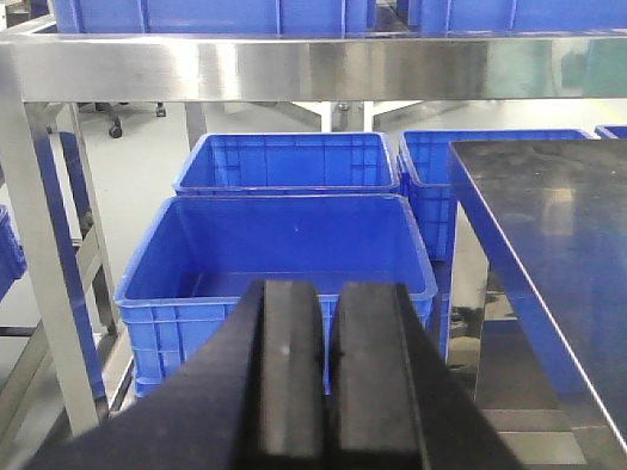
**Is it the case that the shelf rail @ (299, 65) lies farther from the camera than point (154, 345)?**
No.

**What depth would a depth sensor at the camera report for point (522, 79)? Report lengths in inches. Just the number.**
21.4

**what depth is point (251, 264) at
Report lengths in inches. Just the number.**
41.8

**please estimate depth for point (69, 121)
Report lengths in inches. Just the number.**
48.3

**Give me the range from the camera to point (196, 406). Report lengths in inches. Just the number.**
3.0

